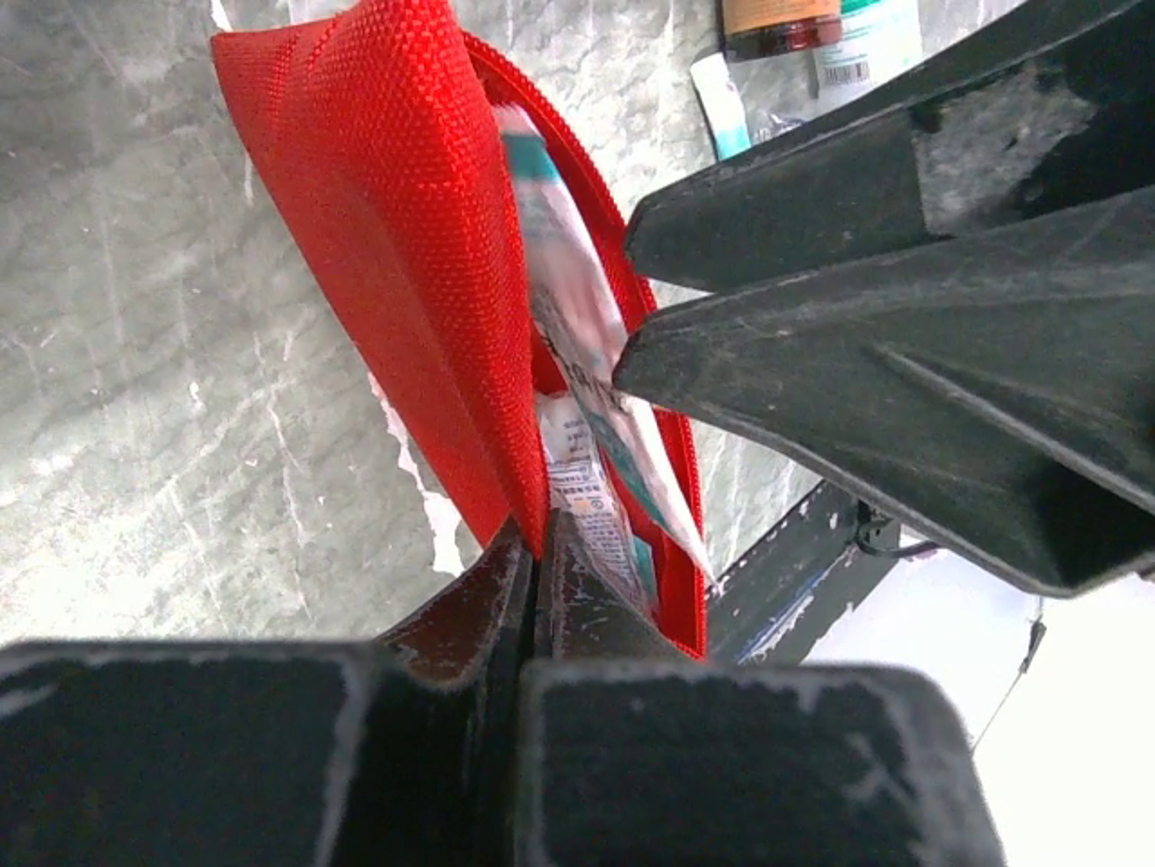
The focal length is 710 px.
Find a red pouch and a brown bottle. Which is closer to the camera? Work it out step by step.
Red pouch: at (358, 109), depth ≈ 8.8 cm
Brown bottle: at (764, 27), depth ≈ 26.2 cm
Compare the depths: 8.8 < 26.2
Closer to the camera: red pouch
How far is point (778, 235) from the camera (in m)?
0.119
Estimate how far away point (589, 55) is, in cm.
24.9
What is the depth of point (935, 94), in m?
0.101
